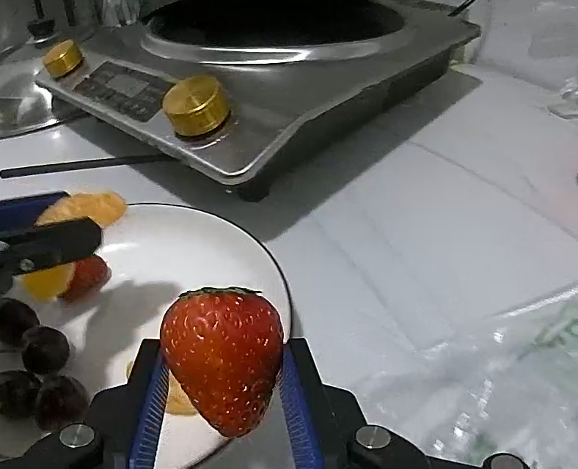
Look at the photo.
Question: the red strawberry located at (222,358) or pixel (307,120) nearer to camera
Answer: red strawberry located at (222,358)

Question: Need the closer of pixel (207,456) and pixel (261,218) to the camera.
Answer: pixel (207,456)

Question: What depth would a depth sensor at the camera report for pixel (27,467), in cm? No need to be exact.
Answer: 6

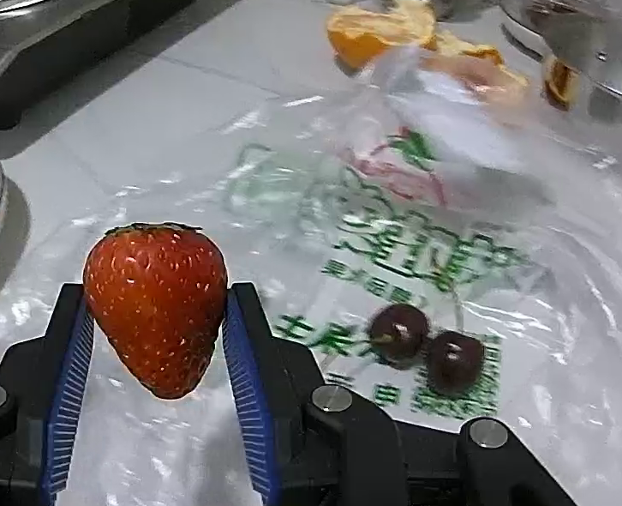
Question: pixel (113,169) or pixel (180,277) nearer to camera
Answer: pixel (180,277)

Question: Need the closer of the red strawberry located at (156,306) and pixel (18,92) to the camera.
Answer: red strawberry located at (156,306)

Question: What depth would a depth sensor at the camera report for pixel (456,251), in cm? No need to be exact.
Answer: 29

